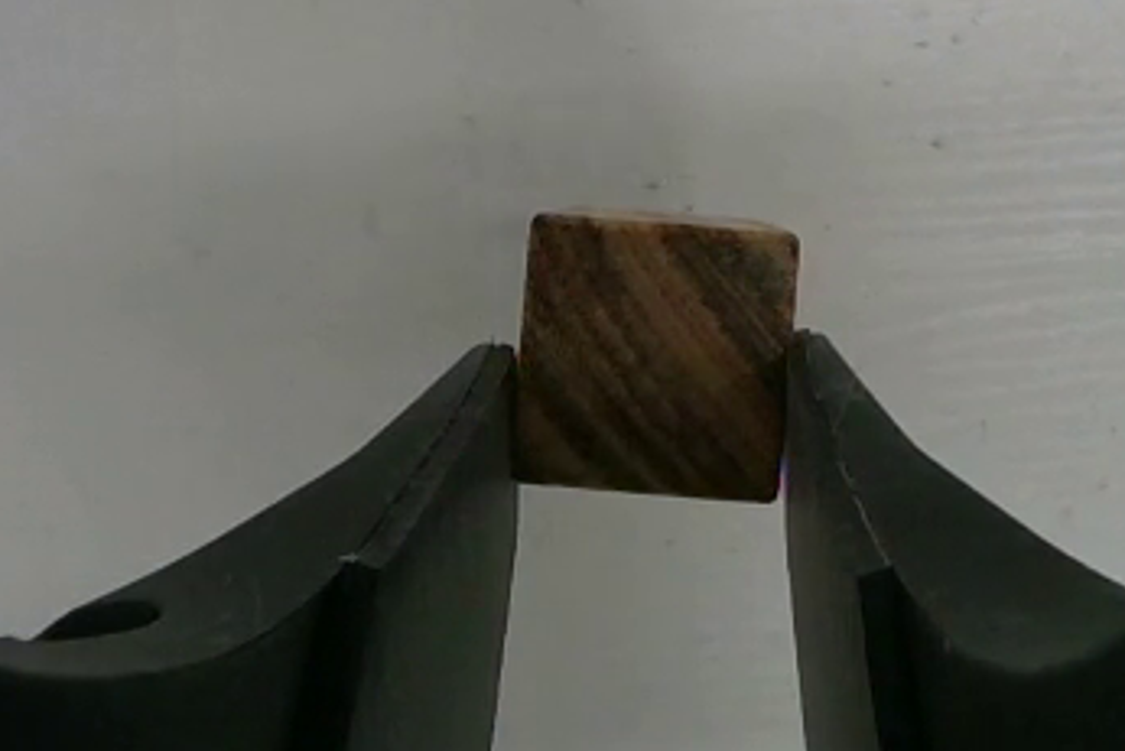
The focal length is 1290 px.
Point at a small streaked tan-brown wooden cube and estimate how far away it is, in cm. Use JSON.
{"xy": [658, 352], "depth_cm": 13.5}
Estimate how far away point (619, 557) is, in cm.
23.7
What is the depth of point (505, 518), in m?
0.13
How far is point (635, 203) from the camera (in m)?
0.23
